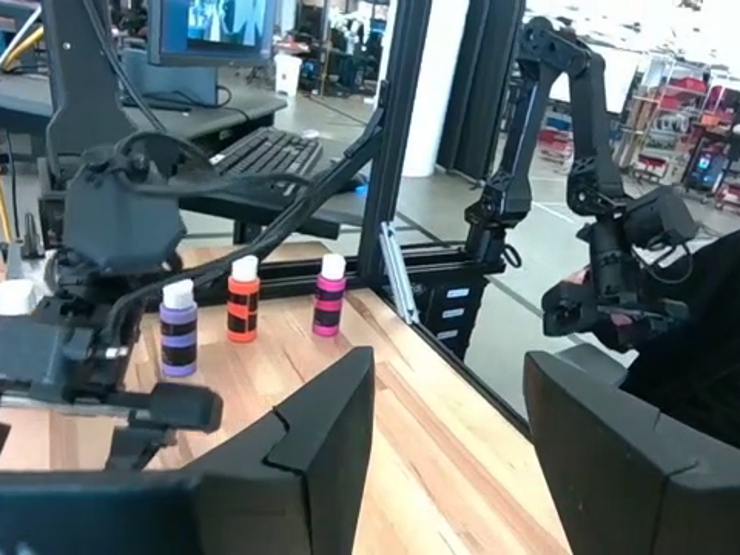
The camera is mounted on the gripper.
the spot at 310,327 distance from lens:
64 cm
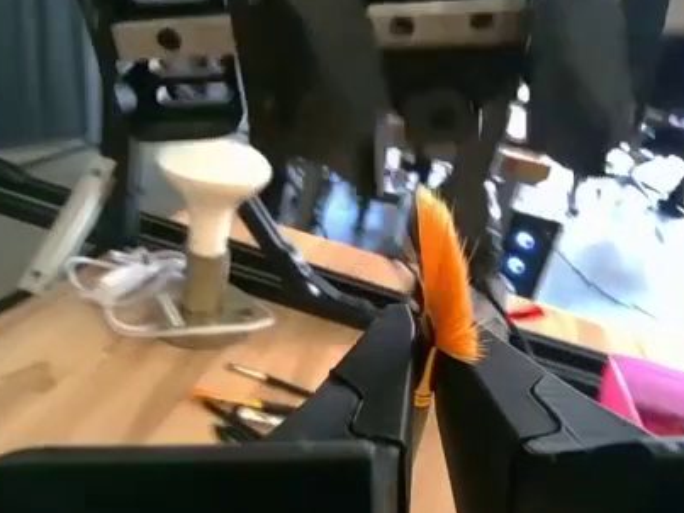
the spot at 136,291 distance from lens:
55 cm
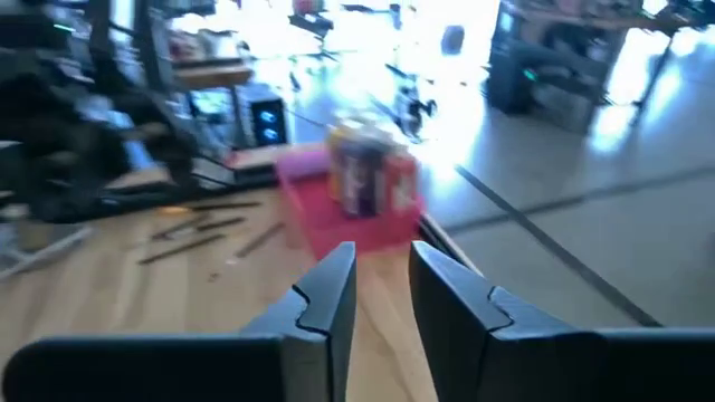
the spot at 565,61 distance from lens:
294 cm
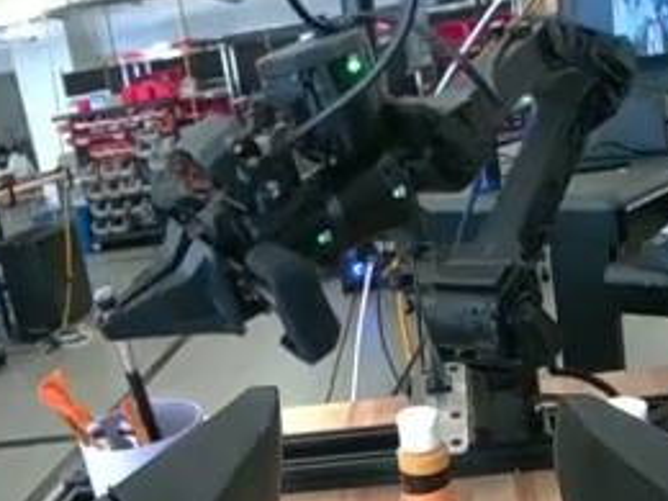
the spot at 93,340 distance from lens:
430 cm
